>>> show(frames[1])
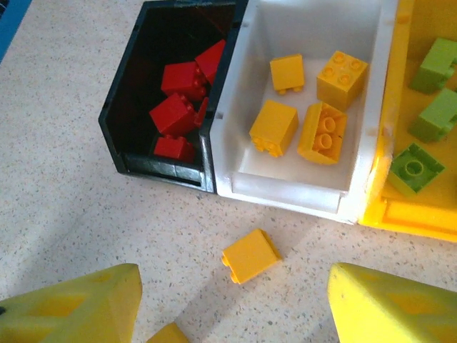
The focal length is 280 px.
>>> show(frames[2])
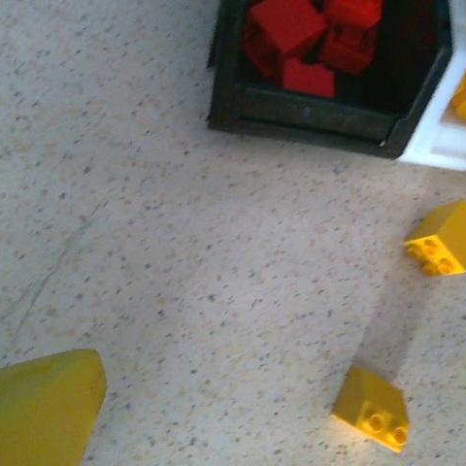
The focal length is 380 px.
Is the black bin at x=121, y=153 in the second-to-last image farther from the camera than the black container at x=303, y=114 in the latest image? yes
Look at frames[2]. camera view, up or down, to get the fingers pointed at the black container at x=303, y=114 up
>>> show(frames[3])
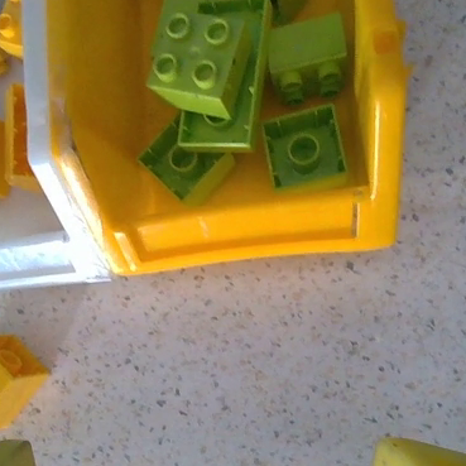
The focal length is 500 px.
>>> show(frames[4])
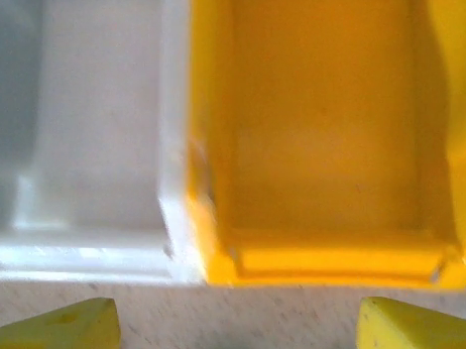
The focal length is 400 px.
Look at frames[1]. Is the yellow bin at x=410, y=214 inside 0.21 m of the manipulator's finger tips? yes
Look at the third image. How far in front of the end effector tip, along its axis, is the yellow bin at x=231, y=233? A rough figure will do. 0.12 m
